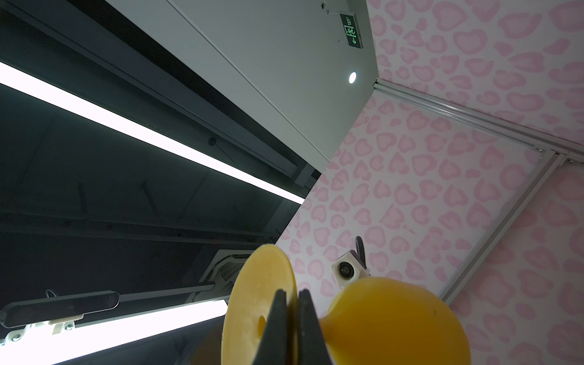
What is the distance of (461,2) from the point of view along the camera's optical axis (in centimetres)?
45.6

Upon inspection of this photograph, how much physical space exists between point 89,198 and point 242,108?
1.681 m

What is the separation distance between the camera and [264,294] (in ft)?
0.383

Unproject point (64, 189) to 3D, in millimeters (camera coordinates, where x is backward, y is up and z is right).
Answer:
(-1852, -57, -1992)

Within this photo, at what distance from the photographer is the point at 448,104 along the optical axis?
0.710 meters

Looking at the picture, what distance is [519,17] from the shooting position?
0.413 metres

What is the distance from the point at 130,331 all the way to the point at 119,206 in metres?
2.173

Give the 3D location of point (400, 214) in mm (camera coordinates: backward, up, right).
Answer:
(-740, -102, 370)

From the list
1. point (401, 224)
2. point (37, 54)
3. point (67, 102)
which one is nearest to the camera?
point (401, 224)

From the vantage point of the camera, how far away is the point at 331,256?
82.0 cm

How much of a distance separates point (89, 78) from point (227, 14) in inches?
45.30

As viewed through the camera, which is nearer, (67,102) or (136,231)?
(67,102)

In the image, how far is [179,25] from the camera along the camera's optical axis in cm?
123.4

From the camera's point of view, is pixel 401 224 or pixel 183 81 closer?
pixel 401 224

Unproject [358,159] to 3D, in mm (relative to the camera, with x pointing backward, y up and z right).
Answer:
(-858, 84, 266)

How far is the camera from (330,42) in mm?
2004

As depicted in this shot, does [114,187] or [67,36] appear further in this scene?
[114,187]

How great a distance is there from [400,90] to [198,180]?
8.178ft

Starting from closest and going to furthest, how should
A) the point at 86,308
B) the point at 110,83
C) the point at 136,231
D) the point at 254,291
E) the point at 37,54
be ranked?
the point at 254,291, the point at 86,308, the point at 37,54, the point at 110,83, the point at 136,231

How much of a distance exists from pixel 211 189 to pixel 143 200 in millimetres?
776

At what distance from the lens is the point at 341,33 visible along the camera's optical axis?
201.9 centimetres

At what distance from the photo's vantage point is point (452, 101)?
0.702 m

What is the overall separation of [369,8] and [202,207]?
2868 millimetres
